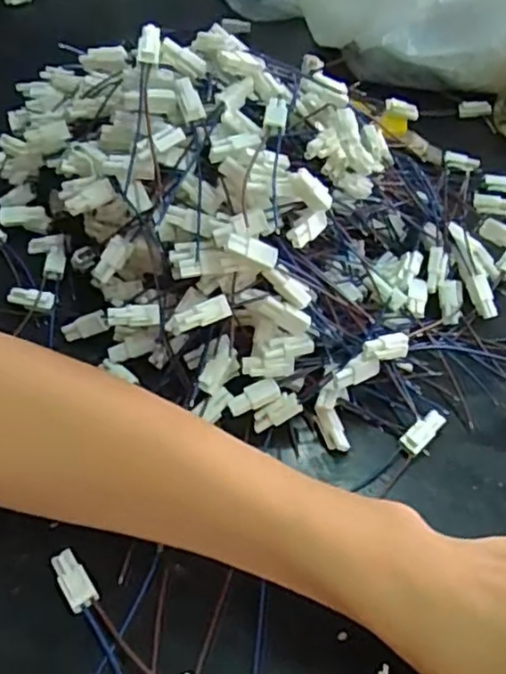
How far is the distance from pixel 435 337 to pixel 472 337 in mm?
33

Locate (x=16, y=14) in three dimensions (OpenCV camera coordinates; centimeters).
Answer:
(-22.6, -31.0, 62.3)

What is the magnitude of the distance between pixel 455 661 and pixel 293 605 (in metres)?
0.076

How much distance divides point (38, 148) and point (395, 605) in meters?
0.316

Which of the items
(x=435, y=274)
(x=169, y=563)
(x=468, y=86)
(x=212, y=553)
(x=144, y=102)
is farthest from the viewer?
(x=468, y=86)

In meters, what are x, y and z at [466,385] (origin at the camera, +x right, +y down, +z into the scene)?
(0.114, 0.026, 0.336)

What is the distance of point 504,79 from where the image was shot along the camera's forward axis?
484mm

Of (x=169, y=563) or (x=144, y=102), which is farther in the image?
(x=144, y=102)

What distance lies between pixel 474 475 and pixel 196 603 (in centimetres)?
14.0

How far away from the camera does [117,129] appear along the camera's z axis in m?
0.339

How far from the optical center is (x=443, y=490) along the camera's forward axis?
30.7 cm

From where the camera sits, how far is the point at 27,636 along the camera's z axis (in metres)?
0.277

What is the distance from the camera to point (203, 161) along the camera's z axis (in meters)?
0.315

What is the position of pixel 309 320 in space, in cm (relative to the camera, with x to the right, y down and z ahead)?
(2.8, -0.8, 30.8)

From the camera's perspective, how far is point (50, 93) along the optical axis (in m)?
0.480

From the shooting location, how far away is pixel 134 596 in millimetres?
282

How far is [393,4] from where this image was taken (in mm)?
457

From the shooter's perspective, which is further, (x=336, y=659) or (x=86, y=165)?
(x=86, y=165)

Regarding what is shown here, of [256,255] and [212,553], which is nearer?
[212,553]

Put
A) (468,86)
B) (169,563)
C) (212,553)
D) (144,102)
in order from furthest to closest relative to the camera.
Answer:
(468,86) → (144,102) → (169,563) → (212,553)

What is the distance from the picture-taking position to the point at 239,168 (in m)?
0.303

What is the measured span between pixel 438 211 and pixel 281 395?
0.157 meters

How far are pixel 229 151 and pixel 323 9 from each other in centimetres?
22.8
